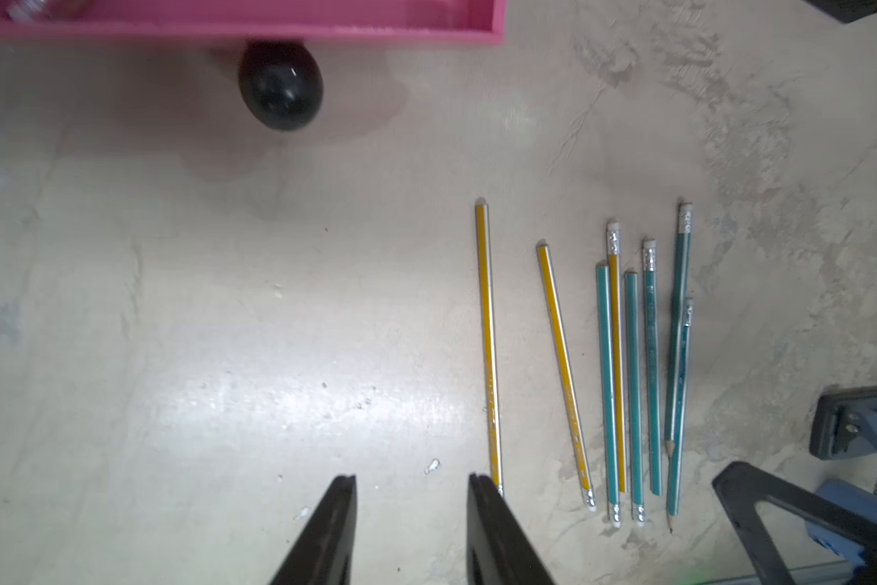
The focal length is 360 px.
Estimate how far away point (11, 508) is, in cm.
16.5
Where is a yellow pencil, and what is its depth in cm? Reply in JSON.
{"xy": [543, 246], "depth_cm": 21.9}
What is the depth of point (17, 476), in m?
0.16
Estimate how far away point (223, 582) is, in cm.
19.6
